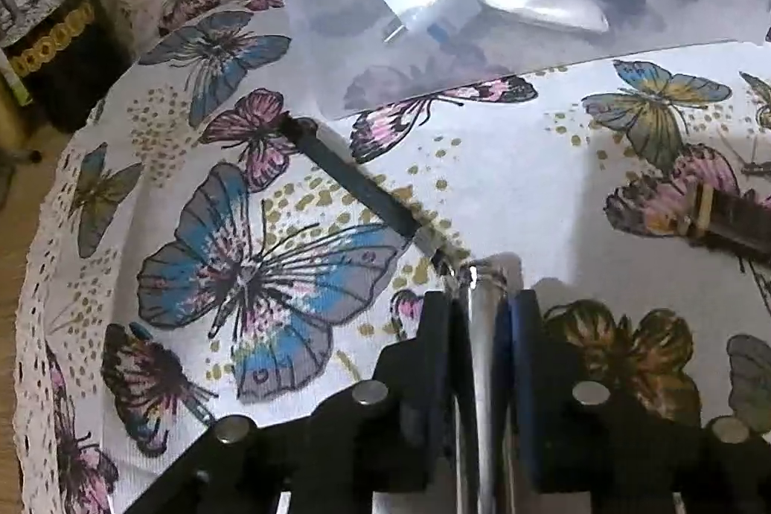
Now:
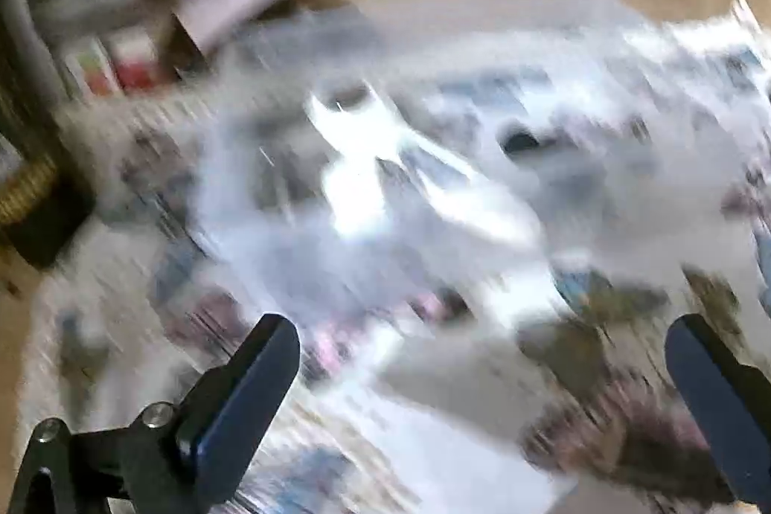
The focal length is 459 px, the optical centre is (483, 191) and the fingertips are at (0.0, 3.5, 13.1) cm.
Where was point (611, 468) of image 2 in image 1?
[701, 230]
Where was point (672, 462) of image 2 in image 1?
[766, 227]
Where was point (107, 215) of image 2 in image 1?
[143, 58]
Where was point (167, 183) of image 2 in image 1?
[208, 20]
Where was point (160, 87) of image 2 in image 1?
out of view
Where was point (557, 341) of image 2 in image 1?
[631, 114]
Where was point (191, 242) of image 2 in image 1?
[236, 60]
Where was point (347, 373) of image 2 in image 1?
[403, 143]
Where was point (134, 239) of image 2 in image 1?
[172, 68]
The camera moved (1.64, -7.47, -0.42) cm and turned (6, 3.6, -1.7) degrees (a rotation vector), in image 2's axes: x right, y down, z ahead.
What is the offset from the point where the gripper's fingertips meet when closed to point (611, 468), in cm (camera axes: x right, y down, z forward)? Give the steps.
Match in image 1: (701, 230)
Lens distortion: too large to triangulate
Depth by eye ≈ 15.0 cm
Right of the camera ≈ 5.0 cm
Down from the camera ≈ 10.8 cm
Offset = (right, down, depth) − fingertips = (5.0, 10.8, 15.0) − (0.0, 3.5, 13.1) = (5.0, 7.3, 1.9) cm
Would closing now pinch that exact spot? no
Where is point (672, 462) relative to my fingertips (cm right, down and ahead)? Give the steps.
Match in image 1: (766, 227)
Lens distortion: too large to triangulate
Depth by eye ≈ 14.9 cm
Right of the camera ≈ 7.6 cm
Down from the camera ≈ 10.9 cm
Offset = (right, down, depth) − fingertips = (7.6, 10.9, 14.9) − (0.0, 3.5, 13.1) = (7.6, 7.4, 1.8) cm
Would closing now pinch that exact spot? no
